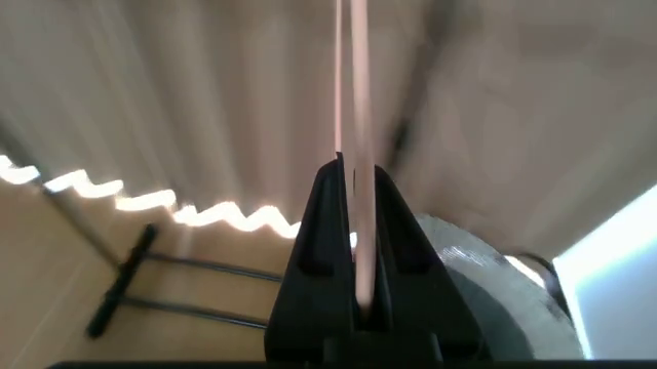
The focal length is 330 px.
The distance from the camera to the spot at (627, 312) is 0.85 m.
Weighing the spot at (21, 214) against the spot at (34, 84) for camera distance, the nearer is the spot at (34, 84).
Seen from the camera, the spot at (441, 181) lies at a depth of 1.06 m.
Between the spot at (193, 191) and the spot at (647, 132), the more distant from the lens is the spot at (193, 191).
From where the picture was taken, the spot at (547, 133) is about 0.84 m away.
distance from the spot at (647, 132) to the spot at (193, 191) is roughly 1.31 m
